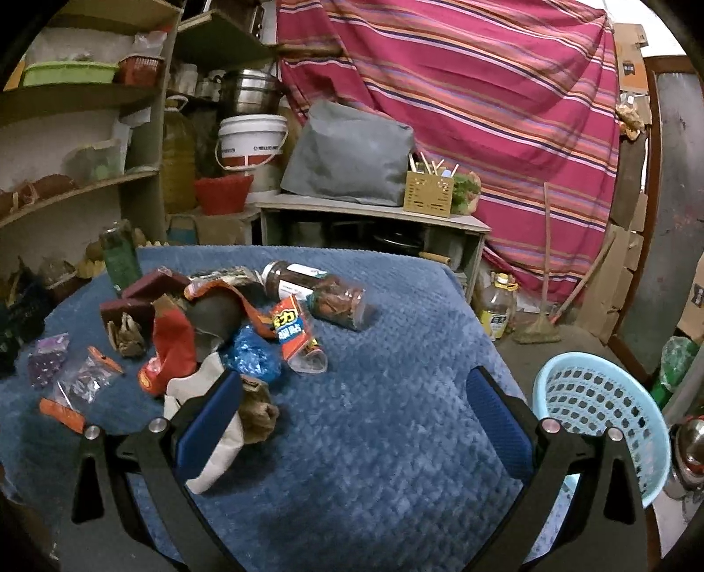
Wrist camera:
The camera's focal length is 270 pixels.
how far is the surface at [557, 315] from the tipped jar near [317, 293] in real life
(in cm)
I'd say 151.5 cm.
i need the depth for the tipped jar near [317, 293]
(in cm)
It's 32.2 cm away.
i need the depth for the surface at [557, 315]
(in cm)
122.3 cm or so.
